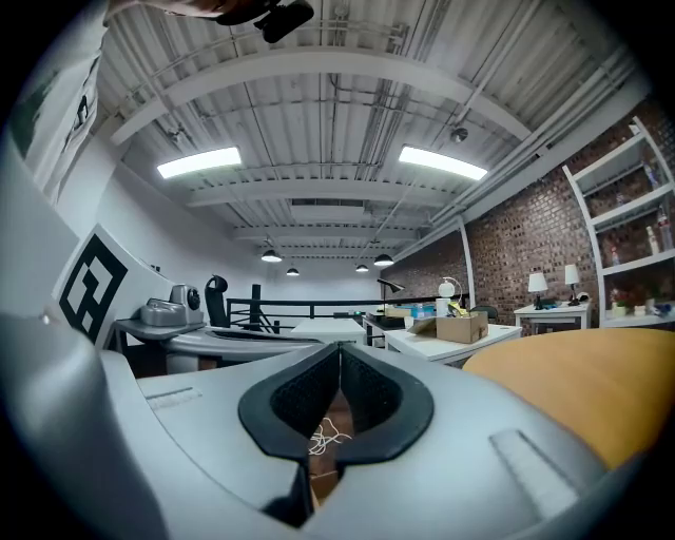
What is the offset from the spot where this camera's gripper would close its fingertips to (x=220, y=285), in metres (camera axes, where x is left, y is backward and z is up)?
(1.149, -1.210, -0.129)

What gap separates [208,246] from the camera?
2974mm

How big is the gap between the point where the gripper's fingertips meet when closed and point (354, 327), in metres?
1.35

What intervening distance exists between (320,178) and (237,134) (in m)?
1.39

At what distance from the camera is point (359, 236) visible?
13.821 ft

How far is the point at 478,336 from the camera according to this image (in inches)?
25.13

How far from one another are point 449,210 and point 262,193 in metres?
3.42

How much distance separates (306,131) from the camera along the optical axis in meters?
1.55

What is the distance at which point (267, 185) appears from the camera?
2335mm

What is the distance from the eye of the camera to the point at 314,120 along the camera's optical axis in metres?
1.42

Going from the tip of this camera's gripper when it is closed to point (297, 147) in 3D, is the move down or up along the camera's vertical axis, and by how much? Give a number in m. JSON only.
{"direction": "up", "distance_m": 1.646}

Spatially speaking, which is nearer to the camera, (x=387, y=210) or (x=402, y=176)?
(x=402, y=176)

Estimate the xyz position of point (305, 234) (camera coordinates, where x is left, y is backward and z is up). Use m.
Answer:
(0.931, -4.104, 0.848)

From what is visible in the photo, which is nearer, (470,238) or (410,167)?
(410,167)

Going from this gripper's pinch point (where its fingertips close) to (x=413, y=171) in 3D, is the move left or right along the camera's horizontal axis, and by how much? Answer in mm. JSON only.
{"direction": "right", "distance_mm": 1196}

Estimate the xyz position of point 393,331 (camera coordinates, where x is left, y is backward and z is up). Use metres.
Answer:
(-0.403, -1.109, -0.491)

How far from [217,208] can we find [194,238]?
0.89 m

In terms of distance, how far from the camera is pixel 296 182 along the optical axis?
237.8 cm

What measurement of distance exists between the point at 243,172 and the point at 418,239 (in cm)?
450.0

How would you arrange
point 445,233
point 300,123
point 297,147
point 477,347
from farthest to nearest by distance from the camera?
1. point 445,233
2. point 297,147
3. point 300,123
4. point 477,347

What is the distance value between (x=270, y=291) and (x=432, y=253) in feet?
16.73

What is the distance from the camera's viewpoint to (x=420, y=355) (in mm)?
636

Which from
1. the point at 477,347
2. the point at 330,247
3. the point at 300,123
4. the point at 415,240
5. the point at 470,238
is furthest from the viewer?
the point at 330,247

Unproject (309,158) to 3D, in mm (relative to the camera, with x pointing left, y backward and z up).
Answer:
(444, -2001, 1553)

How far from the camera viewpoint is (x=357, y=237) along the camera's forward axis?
4.21 metres

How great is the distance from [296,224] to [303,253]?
1.29m
